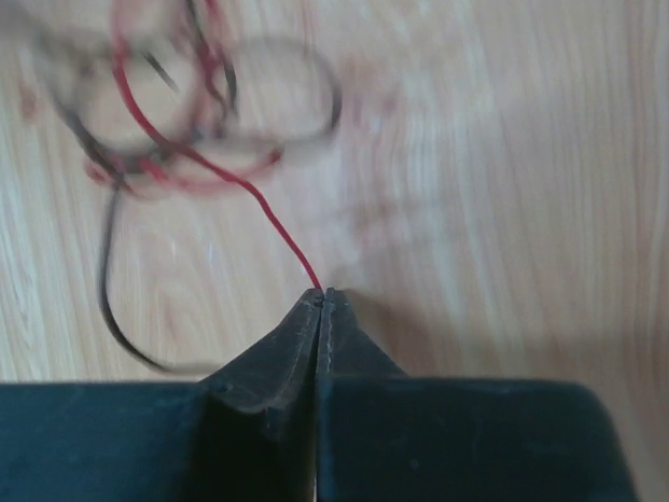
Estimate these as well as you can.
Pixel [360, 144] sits 14.7 cm from the camera.
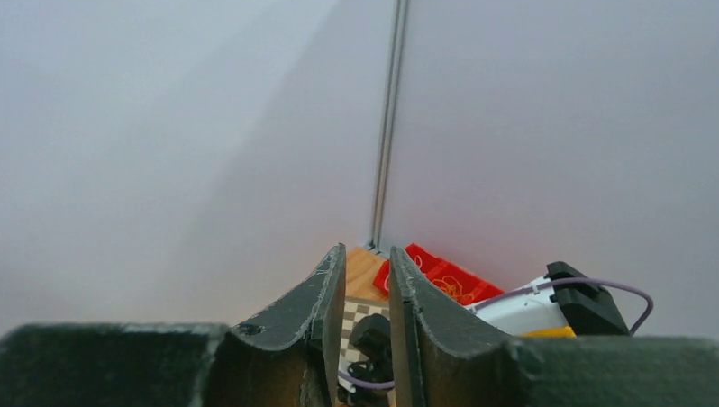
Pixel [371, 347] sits 63.2 cm from the camera.
